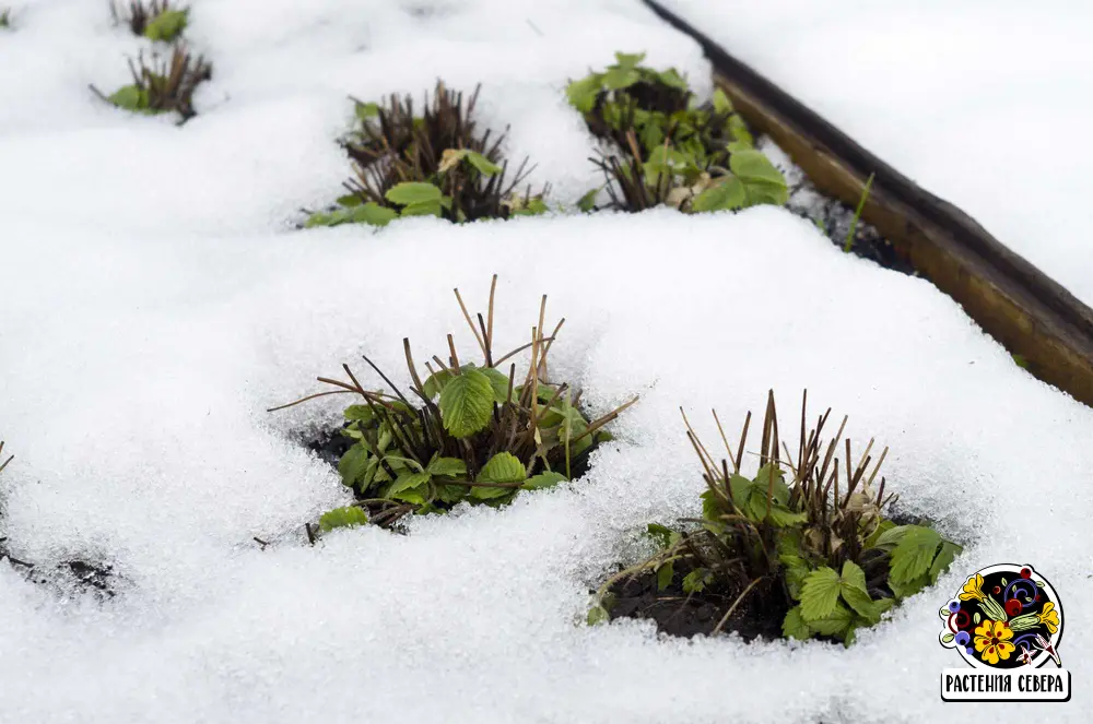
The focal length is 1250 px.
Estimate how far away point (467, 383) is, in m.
0.81
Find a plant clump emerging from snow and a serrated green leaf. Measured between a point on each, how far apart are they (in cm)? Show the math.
Plant clump emerging from snow: at (789, 541), depth ≈ 76.3 cm
Serrated green leaf: at (467, 403), depth ≈ 80.1 cm
Difference across the image ≈ 21.6 cm
Depth difference = 80.1 - 76.3 = 3.8 cm
Distance = sqrt(difference across the image^2 + depth difference^2) = sqrt(21.6^2 + 3.8^2) = 21.9 cm
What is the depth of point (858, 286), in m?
0.98
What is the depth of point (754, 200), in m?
1.09
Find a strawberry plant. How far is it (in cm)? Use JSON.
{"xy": [461, 430], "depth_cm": 80.6}
